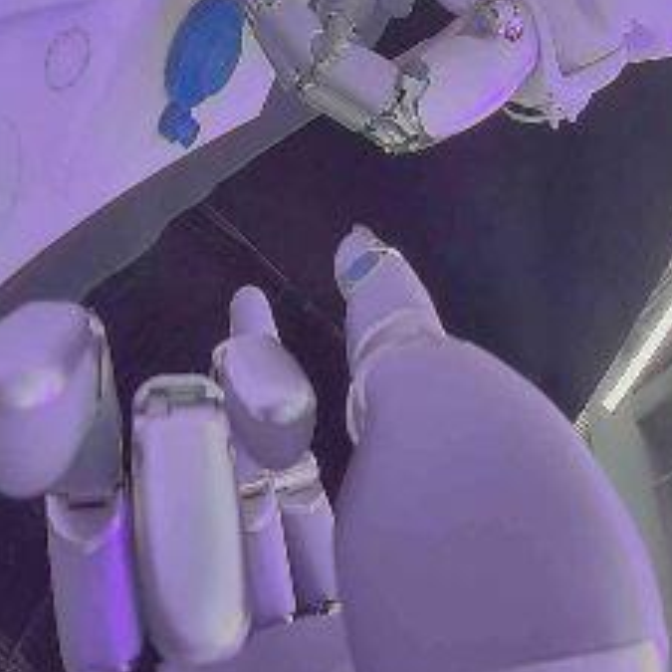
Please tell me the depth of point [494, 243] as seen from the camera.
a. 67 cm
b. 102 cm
b
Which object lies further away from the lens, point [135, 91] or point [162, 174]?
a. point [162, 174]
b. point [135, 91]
a
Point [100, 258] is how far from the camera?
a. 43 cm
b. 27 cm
b
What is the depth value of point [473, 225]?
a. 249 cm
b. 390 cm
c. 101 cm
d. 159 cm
c
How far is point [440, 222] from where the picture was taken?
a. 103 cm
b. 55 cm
a
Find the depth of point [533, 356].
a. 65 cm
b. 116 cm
b
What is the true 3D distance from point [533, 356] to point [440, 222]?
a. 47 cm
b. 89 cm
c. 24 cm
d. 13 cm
a
